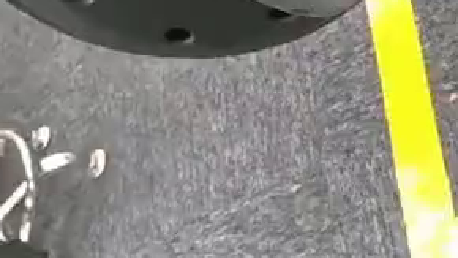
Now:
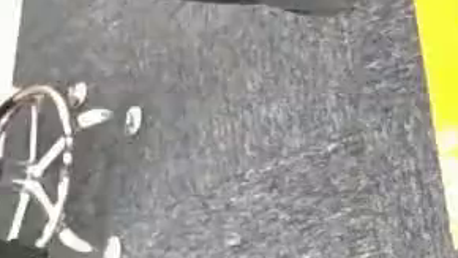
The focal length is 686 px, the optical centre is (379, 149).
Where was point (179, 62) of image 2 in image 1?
[143, 105]
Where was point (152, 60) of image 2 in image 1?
[117, 103]
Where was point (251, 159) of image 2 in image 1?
[216, 201]
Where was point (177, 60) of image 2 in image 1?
[142, 103]
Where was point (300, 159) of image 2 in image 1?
[264, 200]
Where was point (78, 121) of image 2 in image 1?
[41, 165]
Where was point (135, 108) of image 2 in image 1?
[99, 151]
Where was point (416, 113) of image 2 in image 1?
[377, 153]
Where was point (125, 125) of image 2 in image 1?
[89, 168]
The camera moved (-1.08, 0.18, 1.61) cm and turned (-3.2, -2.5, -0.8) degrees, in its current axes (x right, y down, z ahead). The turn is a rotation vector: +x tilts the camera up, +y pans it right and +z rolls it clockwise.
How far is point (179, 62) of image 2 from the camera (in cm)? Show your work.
Match in image 1: (143, 105)
Lens distortion: small
With the camera's turn undone = (143, 105) rotated by (3.2, 2.5, 0.8) degrees = (176, 64)
Shift in x = 176 − 179 = -3 px, too small to triangulate
Depth by eye ≈ 116.3 cm
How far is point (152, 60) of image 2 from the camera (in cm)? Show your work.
Match in image 1: (117, 103)
Lens distortion: small
With the camera's turn undone = (117, 103) rotated by (3.2, 2.5, 0.8) degrees = (150, 62)
Shift in x = 150 − 152 = -2 px, too small to triangulate
Depth by eye ≈ 121.0 cm
